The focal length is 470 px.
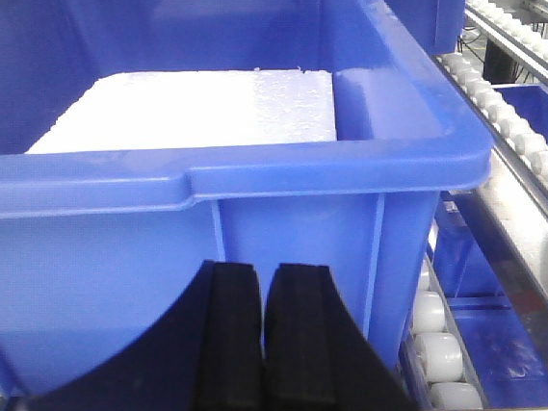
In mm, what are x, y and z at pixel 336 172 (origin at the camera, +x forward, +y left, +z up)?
(171, -22, 12)

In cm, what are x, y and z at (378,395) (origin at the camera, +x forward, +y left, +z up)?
(7.6, -1.6, -2.9)

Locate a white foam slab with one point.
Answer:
(195, 112)

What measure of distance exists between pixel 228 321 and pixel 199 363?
0.052ft

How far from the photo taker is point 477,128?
18.5cm

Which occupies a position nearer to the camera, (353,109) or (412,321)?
(412,321)

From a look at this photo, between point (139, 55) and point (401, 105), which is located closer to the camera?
point (401, 105)

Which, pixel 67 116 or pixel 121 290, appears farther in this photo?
pixel 67 116

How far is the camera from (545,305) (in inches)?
12.36

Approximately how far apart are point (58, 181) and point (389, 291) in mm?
160

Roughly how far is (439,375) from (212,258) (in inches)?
6.86

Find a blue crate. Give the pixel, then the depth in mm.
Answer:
[244, 174], 169 mm

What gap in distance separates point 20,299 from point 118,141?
0.186 meters

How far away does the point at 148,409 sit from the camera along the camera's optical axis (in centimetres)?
6.4

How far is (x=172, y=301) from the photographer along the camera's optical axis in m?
0.238

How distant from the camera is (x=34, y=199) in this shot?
0.538 feet

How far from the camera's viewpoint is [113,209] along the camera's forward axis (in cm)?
16.7

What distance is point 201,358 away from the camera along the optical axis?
0.079 meters

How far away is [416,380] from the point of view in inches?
11.71
